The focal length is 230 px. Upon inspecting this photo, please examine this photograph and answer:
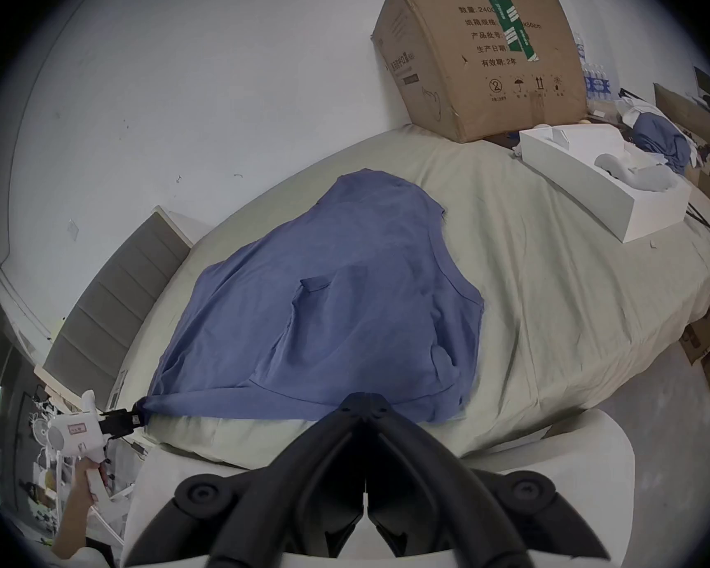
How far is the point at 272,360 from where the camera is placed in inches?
9.92

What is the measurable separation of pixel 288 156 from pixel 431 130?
0.726 metres

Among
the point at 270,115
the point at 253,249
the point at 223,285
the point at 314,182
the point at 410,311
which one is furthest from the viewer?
the point at 270,115

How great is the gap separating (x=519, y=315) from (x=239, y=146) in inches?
53.57

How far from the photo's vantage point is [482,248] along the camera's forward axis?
24.8 cm

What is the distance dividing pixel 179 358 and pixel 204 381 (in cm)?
14.0

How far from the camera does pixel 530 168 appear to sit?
0.324 meters

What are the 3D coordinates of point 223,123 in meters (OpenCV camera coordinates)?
(-0.680, -0.838, 0.916)

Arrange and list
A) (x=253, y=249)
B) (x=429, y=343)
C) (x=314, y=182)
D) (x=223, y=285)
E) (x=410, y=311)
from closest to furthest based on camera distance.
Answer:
1. (x=429, y=343)
2. (x=410, y=311)
3. (x=223, y=285)
4. (x=253, y=249)
5. (x=314, y=182)

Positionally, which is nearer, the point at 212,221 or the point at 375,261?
the point at 375,261

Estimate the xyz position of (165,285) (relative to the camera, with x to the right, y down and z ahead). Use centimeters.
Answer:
(-107.6, -0.6, 105.4)

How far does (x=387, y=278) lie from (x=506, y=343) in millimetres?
150

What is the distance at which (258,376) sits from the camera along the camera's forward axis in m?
0.244

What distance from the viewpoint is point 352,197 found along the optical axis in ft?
1.599

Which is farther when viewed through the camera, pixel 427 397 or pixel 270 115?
pixel 270 115

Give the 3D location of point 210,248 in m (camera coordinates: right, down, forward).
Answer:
(-0.633, -0.163, 0.904)

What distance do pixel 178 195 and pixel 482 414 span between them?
5.528ft

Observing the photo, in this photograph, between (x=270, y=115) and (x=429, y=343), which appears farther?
(x=270, y=115)

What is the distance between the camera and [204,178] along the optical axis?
109.6 cm

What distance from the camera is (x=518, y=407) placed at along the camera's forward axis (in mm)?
131

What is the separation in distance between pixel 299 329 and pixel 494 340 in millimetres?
208

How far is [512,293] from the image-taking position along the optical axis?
0.636ft

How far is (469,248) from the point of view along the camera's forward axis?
0.258 metres
